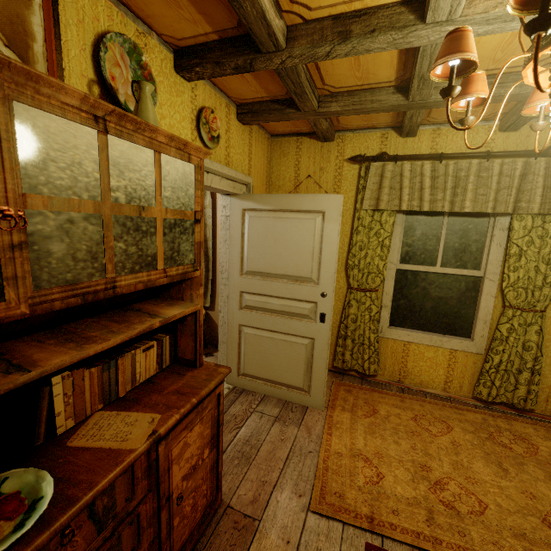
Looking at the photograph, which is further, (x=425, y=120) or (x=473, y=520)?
(x=425, y=120)

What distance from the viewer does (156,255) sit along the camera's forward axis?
125 centimetres

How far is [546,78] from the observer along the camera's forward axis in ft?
3.54

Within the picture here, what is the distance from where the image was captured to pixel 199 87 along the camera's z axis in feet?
6.82

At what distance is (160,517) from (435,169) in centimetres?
333

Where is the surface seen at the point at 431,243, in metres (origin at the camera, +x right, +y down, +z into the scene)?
(1.73, -0.36, 3.04)

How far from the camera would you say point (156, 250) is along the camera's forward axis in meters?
1.25

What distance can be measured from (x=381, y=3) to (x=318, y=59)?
0.39m

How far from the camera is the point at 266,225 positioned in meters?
2.68

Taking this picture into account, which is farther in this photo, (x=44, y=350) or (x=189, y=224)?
(x=189, y=224)

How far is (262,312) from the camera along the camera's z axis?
2855 millimetres

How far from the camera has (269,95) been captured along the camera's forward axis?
93.7 inches

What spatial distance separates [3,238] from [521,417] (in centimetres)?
420

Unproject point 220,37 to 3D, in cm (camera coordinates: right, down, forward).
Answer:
(-33, -144, 166)

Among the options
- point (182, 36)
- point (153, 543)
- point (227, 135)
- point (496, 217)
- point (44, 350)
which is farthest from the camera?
point (496, 217)

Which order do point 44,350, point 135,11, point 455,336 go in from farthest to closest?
point 455,336
point 135,11
point 44,350

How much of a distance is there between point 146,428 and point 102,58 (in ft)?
5.68

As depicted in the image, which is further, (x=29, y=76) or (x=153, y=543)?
(x=153, y=543)

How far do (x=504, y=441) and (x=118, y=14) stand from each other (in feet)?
13.8

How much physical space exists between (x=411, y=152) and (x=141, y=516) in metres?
3.50

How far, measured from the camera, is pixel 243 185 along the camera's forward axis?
9.21ft

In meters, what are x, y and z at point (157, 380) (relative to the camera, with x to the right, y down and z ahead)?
(-0.64, 0.58, 1.51)

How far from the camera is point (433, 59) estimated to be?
1590 millimetres
